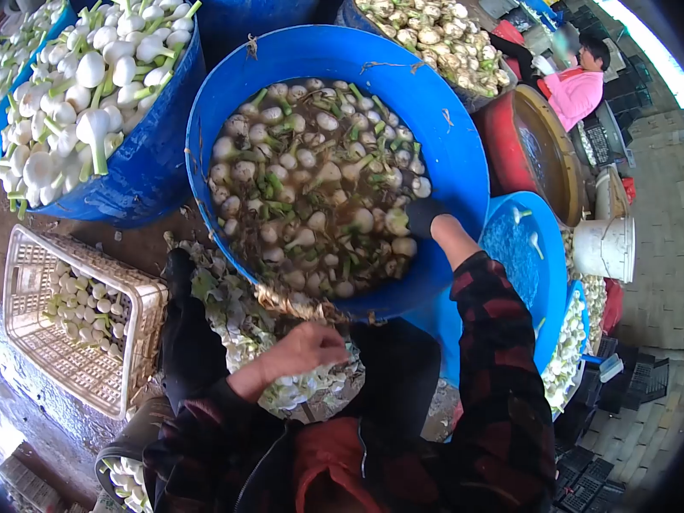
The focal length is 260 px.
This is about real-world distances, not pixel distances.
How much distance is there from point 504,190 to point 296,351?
32.24 inches

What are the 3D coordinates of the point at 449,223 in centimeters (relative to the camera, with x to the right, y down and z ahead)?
(19.4, -5.8, 44.3)

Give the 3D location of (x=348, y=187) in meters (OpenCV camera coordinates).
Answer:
(0.016, -0.161, 0.597)

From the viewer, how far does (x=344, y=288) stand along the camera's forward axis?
0.579 metres

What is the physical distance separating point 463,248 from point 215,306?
629 millimetres

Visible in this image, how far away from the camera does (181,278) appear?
630mm

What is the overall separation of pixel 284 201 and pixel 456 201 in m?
0.410

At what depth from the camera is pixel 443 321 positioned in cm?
51.9

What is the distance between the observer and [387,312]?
445mm

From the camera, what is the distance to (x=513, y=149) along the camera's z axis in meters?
0.640

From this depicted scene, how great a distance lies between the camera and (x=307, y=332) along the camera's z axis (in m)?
0.336

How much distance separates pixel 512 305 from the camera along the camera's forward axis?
0.310 metres

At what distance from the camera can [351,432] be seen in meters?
0.294

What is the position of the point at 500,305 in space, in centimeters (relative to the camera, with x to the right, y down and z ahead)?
(22.3, 6.8, 31.8)

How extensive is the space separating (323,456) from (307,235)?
1.401 feet

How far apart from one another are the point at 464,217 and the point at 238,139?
551 millimetres

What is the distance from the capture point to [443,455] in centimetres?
19.4

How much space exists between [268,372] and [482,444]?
0.263 metres
